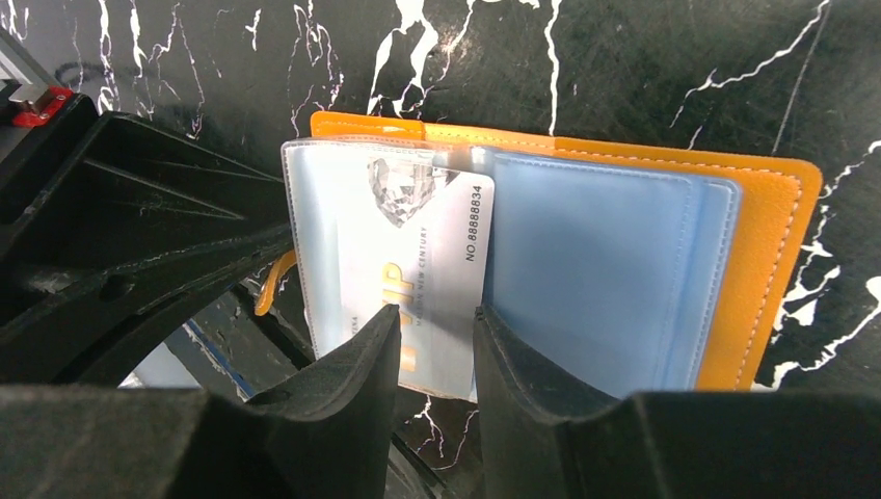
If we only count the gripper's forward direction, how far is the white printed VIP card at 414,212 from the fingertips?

Approx. 0.020 m

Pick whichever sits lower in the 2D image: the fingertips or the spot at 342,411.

The spot at 342,411

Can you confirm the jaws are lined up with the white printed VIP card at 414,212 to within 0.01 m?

No

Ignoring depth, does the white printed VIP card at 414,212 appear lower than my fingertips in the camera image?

No

